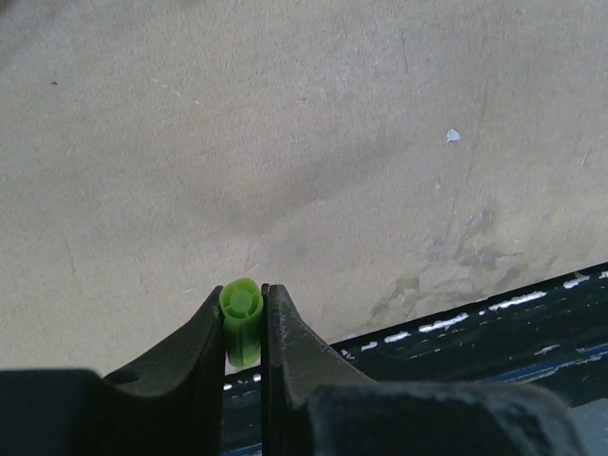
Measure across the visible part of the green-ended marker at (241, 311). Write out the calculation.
True span ~ 2.8 cm
Edge pixels: (241, 279), (241, 367)
Apparent span = 367 - 279 = 88 px
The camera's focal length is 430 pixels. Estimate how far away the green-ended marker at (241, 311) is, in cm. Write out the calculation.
Depth = focal length * true span / apparent span = 430 * 2.8 / 88 = 13.7 cm
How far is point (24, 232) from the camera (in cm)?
16.4
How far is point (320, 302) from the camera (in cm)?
20.3
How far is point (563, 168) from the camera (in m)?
0.18
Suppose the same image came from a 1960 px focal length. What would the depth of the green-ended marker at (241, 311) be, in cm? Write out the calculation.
Depth = focal length * true span / apparent span = 1960 * 2.8 / 88 = 62.4 cm
